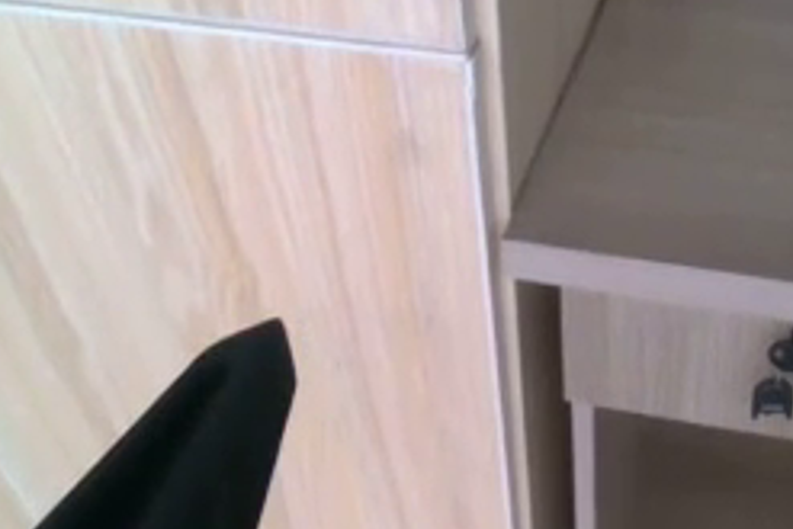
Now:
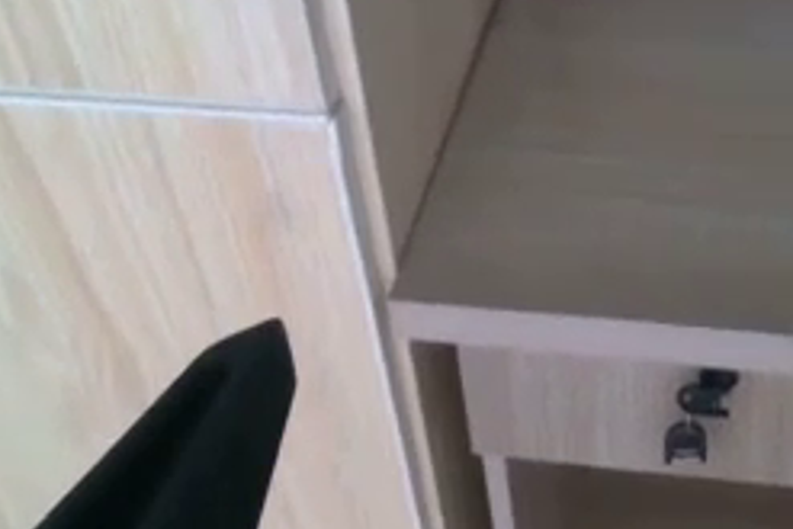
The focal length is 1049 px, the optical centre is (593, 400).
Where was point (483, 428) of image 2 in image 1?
[576, 373]
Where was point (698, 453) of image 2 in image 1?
[784, 410]
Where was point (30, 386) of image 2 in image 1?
[157, 305]
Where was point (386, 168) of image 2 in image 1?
[512, 112]
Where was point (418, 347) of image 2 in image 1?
[524, 288]
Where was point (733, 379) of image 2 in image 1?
out of view
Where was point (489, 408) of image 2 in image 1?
[585, 354]
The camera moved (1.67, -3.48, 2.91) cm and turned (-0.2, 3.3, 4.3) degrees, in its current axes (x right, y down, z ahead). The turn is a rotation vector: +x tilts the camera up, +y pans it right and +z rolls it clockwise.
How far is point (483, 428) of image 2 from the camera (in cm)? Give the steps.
Same point in image 1: (576, 373)
Lens distortion: small
With the camera's turn undone = (576, 373) rotated by (0.2, -3.3, -4.3) degrees = (513, 373)
Disparity in y = 373 - 428 = -55 px
Pixels from centre = 373 - 400 = -27 px
Depth = (focal length * move down - pixels from centre * move ahead) / disparity = (1049 * (-3.48) - (-27) * 2.91) / (-55) = (-3650.52 - (-78.57)) / (-55) = -3571.95 / (-55) = 64.9 cm
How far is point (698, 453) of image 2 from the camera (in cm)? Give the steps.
Same point in image 1: (784, 410)
Lens distortion: small
With the camera's turn undone = (784, 410) rotated by (0.2, -3.3, -4.3) degrees = (722, 394)
Disparity in y = 394 - 453 = -59 px
Pixels from centre = 394 - 400 = -6 px
Depth = (focal length * move down - pixels from centre * move ahead) / disparity = (1049 * (-3.48) - (-6) * 2.91) / (-59) = (-3650.52 - (-17.46)) / (-59) = -3633.06 / (-59) = 61.6 cm
